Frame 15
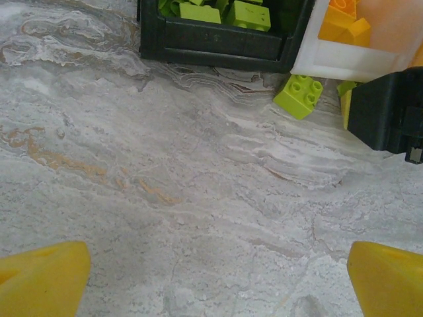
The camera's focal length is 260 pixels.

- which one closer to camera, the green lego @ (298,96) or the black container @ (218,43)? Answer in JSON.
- {"value": "black container"}
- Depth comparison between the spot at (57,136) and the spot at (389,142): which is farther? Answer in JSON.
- {"value": "spot at (389,142)"}
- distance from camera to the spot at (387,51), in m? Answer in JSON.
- {"value_m": 0.231}
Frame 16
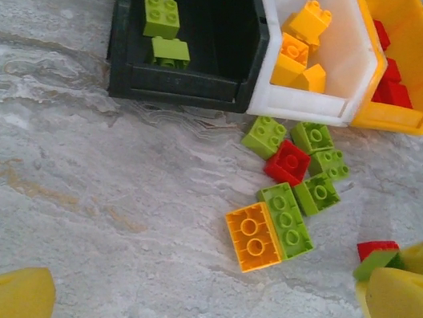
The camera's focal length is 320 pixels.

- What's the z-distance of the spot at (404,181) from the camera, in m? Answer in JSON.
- {"value_m": 0.378}
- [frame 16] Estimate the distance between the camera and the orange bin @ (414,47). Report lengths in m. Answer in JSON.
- {"value_m": 0.389}
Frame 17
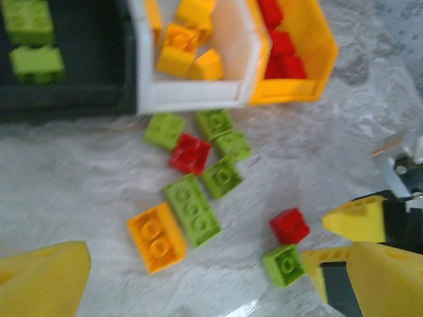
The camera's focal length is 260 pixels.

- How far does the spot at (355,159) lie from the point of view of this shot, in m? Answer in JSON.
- {"value_m": 0.387}
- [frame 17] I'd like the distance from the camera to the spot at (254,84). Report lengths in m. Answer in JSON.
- {"value_m": 0.275}
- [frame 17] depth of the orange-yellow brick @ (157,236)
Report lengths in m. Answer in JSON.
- {"value_m": 0.214}
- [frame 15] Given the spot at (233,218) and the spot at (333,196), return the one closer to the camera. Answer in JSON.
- {"value": "spot at (233,218)"}
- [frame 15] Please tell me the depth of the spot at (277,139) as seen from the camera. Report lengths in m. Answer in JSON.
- {"value_m": 0.224}
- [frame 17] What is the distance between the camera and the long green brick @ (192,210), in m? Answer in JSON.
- {"value_m": 0.247}
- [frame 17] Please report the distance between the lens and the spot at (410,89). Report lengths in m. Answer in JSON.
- {"value_m": 0.530}
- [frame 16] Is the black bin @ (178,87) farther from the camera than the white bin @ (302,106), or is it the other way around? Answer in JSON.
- {"value": "white bin"}
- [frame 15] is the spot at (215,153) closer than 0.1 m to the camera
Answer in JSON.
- {"value": false}
